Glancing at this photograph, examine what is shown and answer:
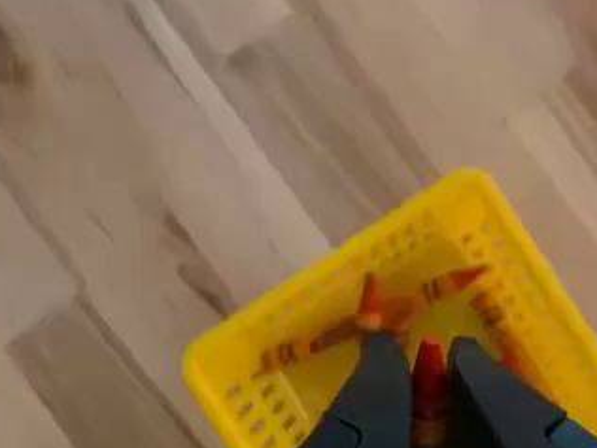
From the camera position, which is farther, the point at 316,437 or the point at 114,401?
the point at 114,401

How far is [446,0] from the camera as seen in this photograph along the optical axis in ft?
0.827

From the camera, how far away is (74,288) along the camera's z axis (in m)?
0.262

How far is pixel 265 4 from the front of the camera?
0.861 ft

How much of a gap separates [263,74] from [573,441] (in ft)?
0.716

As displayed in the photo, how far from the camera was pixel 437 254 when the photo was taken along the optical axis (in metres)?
0.230

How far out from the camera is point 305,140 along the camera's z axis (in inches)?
10.03

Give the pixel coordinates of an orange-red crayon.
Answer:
(427, 384)

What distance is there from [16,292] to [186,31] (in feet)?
0.418

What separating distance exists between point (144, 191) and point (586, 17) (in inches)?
7.70

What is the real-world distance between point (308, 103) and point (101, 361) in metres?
0.135

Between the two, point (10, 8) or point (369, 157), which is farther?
point (10, 8)

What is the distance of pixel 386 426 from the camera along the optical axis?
70 mm

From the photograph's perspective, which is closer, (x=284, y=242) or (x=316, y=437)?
(x=316, y=437)

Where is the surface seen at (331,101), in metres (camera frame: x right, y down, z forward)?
(0.014, -0.050, 0.255)

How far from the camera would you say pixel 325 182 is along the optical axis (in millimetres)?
252

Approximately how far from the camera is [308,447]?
66 mm

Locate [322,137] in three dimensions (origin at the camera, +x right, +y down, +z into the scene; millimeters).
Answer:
(11, -35, 254)
